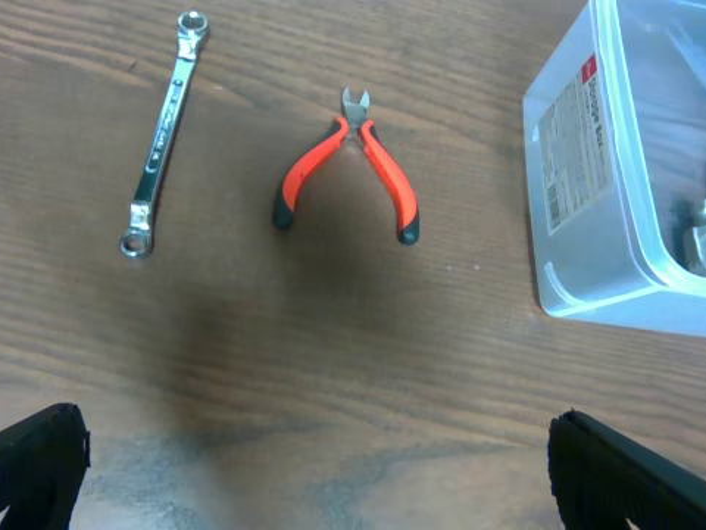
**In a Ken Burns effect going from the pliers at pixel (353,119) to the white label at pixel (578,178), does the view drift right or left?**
right

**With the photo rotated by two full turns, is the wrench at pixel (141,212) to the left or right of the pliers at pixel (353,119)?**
left

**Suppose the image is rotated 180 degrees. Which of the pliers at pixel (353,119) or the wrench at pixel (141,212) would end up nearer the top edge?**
the wrench

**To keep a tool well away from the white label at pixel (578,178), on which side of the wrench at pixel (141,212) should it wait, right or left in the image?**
left

